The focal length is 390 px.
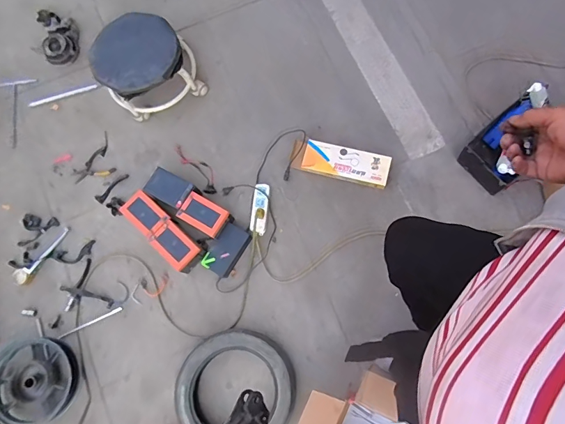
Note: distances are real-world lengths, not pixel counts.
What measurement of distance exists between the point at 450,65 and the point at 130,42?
120.4 cm

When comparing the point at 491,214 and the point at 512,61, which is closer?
the point at 491,214

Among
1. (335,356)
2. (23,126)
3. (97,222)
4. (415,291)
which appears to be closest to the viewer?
(415,291)

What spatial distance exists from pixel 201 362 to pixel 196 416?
0.152 metres

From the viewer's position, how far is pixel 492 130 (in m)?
1.359

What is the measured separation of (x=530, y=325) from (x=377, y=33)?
5.405 feet

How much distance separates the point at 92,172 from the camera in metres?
1.513

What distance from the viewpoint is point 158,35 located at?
53.02 inches

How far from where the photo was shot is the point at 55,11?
1.717 meters

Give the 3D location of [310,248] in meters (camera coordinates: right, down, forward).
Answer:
(0.101, 0.128, 1.374)

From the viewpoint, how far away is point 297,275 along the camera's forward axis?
52.71 inches

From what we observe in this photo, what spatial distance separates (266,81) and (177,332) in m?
0.972

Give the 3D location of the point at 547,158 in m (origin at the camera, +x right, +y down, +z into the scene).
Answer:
(0.305, -0.061, 0.424)

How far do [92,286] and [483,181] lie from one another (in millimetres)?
1412

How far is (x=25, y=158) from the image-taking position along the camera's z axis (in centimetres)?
156.9

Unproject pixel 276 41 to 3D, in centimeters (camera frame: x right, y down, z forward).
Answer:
(-2.1, -69.4, 161.1)

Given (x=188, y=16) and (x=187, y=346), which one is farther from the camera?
(x=188, y=16)

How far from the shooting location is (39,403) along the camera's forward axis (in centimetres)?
129.3

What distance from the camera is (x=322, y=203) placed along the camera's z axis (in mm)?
1413

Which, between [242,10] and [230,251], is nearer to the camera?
[230,251]

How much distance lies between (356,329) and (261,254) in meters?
0.406

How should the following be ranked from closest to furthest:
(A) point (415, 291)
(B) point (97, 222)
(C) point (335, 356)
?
(A) point (415, 291) < (C) point (335, 356) < (B) point (97, 222)

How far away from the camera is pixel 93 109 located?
1.597m
